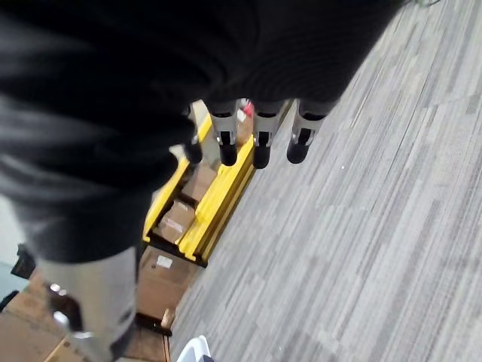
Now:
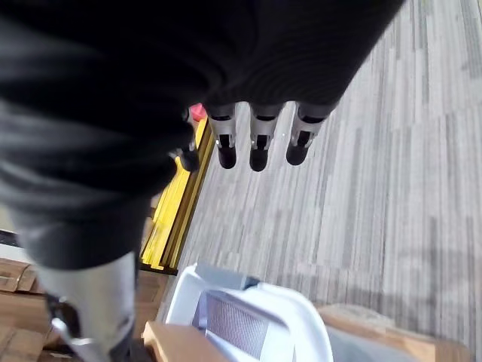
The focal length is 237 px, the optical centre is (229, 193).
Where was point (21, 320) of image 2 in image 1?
hidden
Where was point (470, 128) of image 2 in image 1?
out of view
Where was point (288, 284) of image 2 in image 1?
[304, 346]
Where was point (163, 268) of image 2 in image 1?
[195, 258]
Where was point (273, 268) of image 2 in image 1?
[294, 318]
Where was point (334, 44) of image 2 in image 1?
on the gripper
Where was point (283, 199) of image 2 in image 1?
[324, 245]
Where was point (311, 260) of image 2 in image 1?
[335, 335]
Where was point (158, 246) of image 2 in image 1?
[195, 238]
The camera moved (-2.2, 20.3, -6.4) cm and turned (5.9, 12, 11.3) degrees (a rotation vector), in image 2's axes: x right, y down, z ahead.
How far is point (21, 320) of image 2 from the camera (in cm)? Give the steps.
Match in image 1: hidden, so can't triangulate
Depth by eye ≈ 128.3 cm
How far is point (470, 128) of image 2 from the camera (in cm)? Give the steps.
Match in image 1: out of view, so can't triangulate
Depth by eye ≈ 51.0 cm
